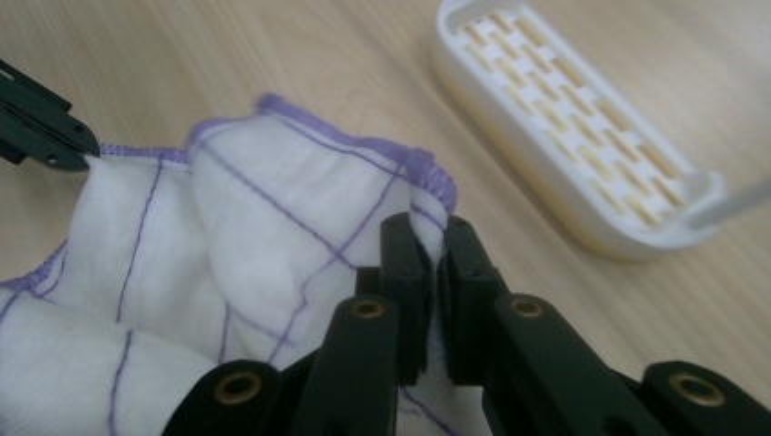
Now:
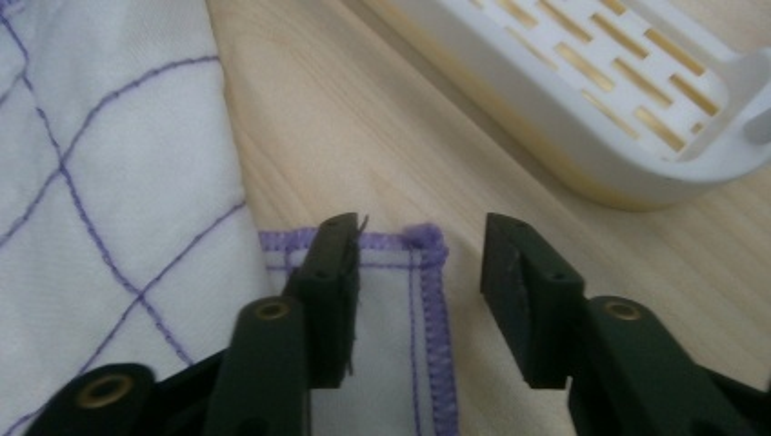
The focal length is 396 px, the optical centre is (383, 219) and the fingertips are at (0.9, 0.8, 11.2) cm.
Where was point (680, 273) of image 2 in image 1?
[644, 306]
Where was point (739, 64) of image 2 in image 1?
[694, 177]
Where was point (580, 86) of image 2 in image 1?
[590, 176]
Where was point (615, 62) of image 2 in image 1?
[615, 163]
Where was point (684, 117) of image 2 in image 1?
[656, 205]
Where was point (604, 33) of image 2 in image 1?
[611, 142]
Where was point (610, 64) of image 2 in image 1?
[612, 163]
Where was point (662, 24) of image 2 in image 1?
[650, 143]
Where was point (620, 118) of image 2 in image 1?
[614, 200]
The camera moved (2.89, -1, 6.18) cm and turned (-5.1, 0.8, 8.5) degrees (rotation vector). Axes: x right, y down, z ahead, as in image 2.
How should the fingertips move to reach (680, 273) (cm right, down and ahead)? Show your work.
Match in image 1: (644, 306)
Lens distortion: small
Corrected for the turn = (644, 306) rotated by (5.1, -0.8, -8.5) degrees = (641, 231)
Disparity in y = 231 - 273 = -42 px
Pixels from centre = 231 - 219 = 12 px
Depth = (focal length * move down - pixels from centre * move ahead) / disparity = (396 * (-1) - 12 * 6.18) / (-42) = (-396 - 74.16) / (-42) = -470.16 / (-42) = 11.2 cm
Right of the camera = (x - centre x) * depth / focal length = (680 - 383) * 11.2 / 396 = 8.4 cm
Down from the camera = (y - centre y) * depth / focal length = (273 - 219) * 11.2 / 396 = 1.5 cm
Offset = (right, down, depth) - fingertips = (8.4, 1.5, 11.2) - (0.9, 0.8, 11.2) = (7.5, 0.7, 0.0) cm
If I closed now, would that point be between the fingertips? no
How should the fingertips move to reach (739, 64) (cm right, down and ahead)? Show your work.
Match in image 1: (694, 177)
Lens distortion: small
Corrected for the turn = (694, 177) rotated by (5.1, -0.8, -8.5) degrees = (679, 96)
Disparity in x = 679 - 739 = -60 px
Pixels from centre = 679 - 383 = 296 px
Depth = (focal length * move right - pixels from centre * move ahead) / disparity = (396 * 2.89 - 296 * 6.18) / (-60) = (1144.44 - 1829.28) / (-60) = -684.84 / (-60) = 11.4 cm
Right of the camera = (x - centre x) * depth / focal length = (739 - 383) * 11.4 / 396 = 10.2 cm
Down from the camera = (y - centre y) * depth / focal length = (64 - 219) * 11.4 / 396 = -4.5 cm
Offset = (right, down, depth) - fingertips = (10.2, -4.5, 11.4) - (0.9, 0.8, 11.2) = (9.3, -5.3, 0.2) cm
If I closed now, would that point be between the fingertips? no
